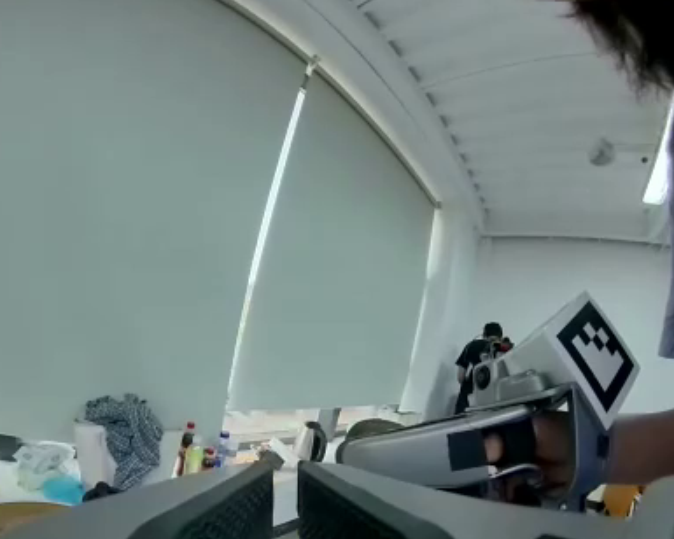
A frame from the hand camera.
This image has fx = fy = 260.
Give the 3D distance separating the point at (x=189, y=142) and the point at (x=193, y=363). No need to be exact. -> 0.86 m
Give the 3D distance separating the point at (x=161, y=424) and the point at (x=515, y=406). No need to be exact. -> 1.06 m
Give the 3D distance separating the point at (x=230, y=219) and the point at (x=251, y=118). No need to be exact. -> 0.50 m
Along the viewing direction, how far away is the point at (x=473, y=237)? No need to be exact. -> 3.12 m
